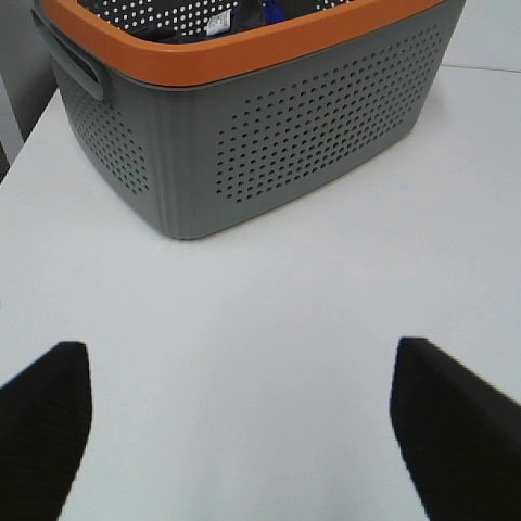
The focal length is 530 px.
How far are the fingers' ends from the orange-rimmed grey perforated plastic basket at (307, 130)? Roughly is fine. -> About 14 inches straight-line.
